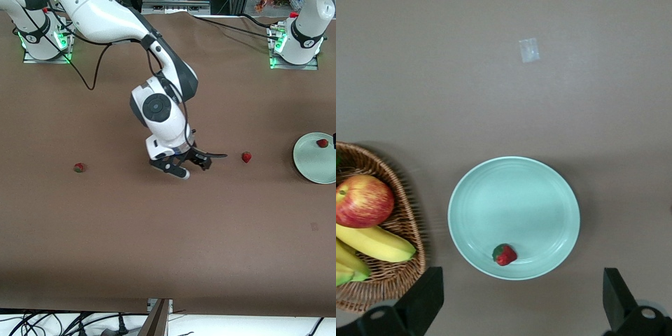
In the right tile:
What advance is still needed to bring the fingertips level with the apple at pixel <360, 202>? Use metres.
0.188 m forward.
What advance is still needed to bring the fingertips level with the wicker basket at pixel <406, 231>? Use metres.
0.256 m forward.
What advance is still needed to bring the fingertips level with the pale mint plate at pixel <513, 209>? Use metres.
0.259 m forward.
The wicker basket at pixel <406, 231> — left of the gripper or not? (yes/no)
yes
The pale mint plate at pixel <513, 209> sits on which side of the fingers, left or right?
Left!
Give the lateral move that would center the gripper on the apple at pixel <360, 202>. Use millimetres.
225 mm to the left, roughly.
